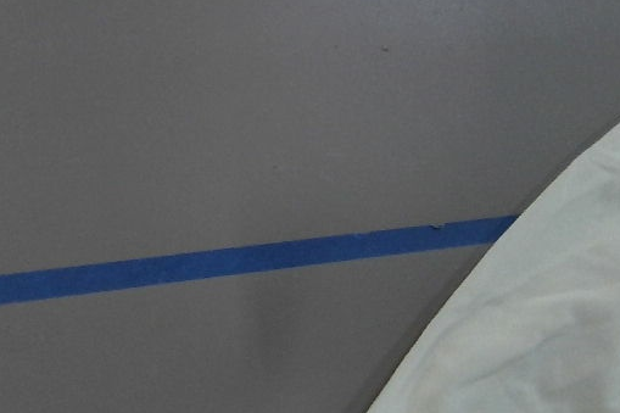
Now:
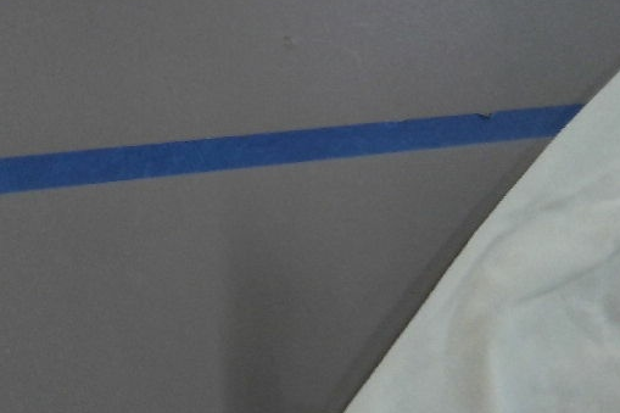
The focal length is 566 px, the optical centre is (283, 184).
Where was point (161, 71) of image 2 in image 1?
[173, 196]
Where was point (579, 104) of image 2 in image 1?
[513, 215]
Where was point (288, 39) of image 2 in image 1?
[275, 167]
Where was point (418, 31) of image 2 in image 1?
[381, 158]
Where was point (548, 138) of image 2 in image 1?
[488, 245]
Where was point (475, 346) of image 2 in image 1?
out of view
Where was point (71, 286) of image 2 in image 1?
[99, 375]
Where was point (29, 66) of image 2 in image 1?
[69, 194]
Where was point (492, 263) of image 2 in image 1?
[442, 352]
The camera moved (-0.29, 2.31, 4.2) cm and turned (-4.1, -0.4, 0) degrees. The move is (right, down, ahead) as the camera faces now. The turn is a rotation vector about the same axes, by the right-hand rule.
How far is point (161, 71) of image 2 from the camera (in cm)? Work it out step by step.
Same point in image 1: (173, 196)
Lens distortion: small
Without the rotation = (173, 196) rotated by (4.1, 0.4, 0) degrees = (177, 155)
Parallax in y = 155 - 71 = 84 px
Pixels from centre = 155 - 184 = -29 px
Depth = (focal length · move down - pixels from centre · move ahead) / parallax = (566 · 2.31 - (-29) · 4.2) / 84 = (1307.46 - (-121.8)) / 84 = 1429.26 / 84 = 17.0 cm
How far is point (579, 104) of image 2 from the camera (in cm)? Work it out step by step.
Same point in image 1: (513, 215)
Lens distortion: small
Without the rotation = (513, 215) rotated by (4.1, 0.4, 0) degrees = (517, 174)
Parallax in y = 174 - 104 = 70 px
Pixels from centre = 174 - 184 = -10 px
Depth = (focal length · move down - pixels from centre · move ahead) / parallax = (566 · 2.31 - (-10) · 4.2) / 70 = (1307.46 - (-42)) / 70 = 1349.46 / 70 = 19.3 cm
